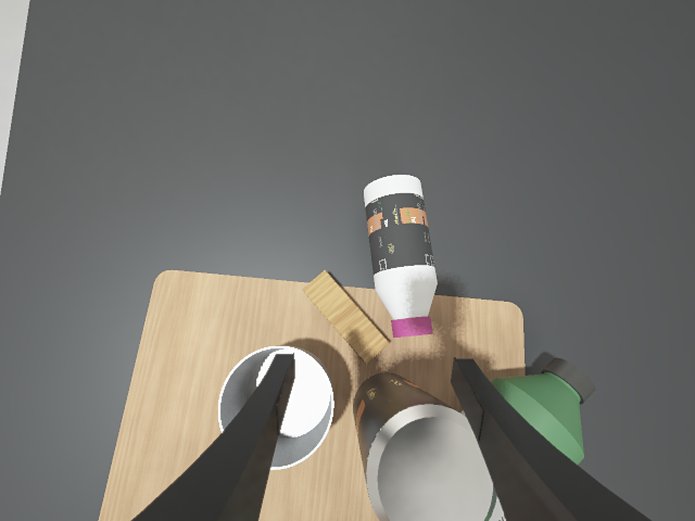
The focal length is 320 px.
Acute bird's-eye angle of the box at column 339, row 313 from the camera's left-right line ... 49 deg
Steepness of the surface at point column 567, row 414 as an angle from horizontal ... 36 deg
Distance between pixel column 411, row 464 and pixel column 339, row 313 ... 6 in
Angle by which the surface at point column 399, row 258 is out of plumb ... 72 deg
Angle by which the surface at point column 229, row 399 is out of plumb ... 1 deg
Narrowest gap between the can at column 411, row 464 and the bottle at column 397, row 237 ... 1 in
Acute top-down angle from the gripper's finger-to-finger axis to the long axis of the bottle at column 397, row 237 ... 83 deg
